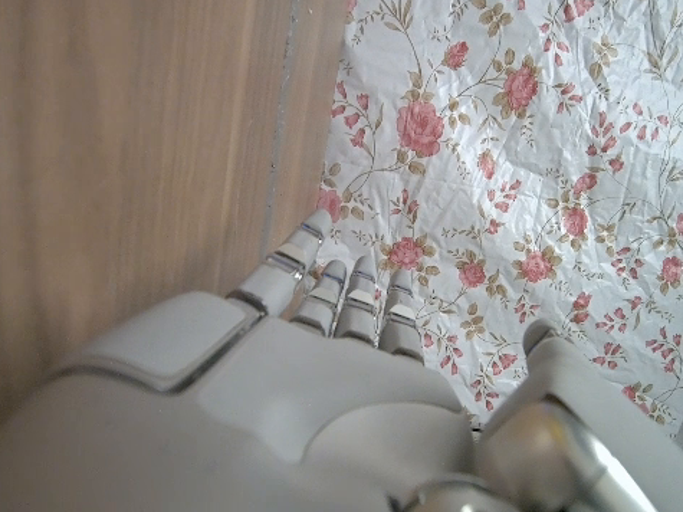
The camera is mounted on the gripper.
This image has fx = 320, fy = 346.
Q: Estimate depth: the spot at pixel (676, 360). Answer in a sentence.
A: From the viewpoint of this photo, the spot at pixel (676, 360) is 536 millimetres away.
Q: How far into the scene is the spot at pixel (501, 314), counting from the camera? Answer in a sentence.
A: In camera coordinates, the spot at pixel (501, 314) has a depth of 551 millimetres.
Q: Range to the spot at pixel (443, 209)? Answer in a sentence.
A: Measured from the camera, the spot at pixel (443, 209) is 528 millimetres away.
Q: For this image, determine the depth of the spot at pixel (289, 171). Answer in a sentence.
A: Measured from the camera, the spot at pixel (289, 171) is 328 millimetres away.
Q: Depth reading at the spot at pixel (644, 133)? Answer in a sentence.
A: The spot at pixel (644, 133) appears at a camera distance of 483 millimetres.
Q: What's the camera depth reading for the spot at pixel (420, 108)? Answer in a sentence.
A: The spot at pixel (420, 108) is at a depth of 506 millimetres.
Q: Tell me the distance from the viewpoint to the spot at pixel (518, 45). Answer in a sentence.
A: The camera sees the spot at pixel (518, 45) at a depth of 484 millimetres.
